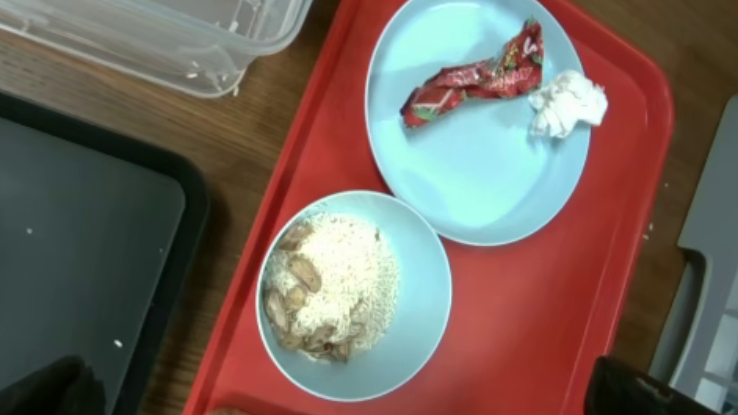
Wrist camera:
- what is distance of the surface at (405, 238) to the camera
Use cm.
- ~32.3 cm
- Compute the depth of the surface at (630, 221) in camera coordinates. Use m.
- ~0.427 m
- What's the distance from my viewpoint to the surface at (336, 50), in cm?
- ~32.8 cm
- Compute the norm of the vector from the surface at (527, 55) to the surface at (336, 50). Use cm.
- ~13.6 cm
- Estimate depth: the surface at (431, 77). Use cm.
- ~34.0 cm
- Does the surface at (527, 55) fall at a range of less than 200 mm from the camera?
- no
